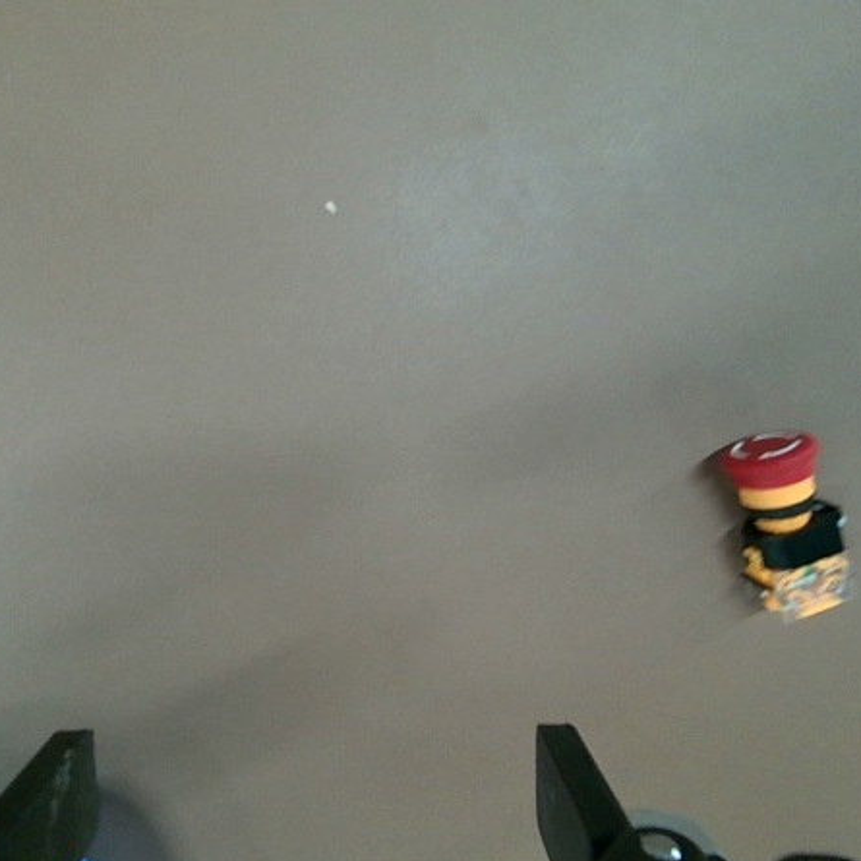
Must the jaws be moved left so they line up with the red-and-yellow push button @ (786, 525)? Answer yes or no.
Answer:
no
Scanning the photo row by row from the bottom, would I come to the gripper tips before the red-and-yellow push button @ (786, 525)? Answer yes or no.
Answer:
Yes.
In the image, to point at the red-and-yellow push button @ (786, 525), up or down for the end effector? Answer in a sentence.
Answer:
Camera frame says up.
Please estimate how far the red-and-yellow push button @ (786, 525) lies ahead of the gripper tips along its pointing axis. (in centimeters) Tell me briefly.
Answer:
About 15.7 cm, forward only.
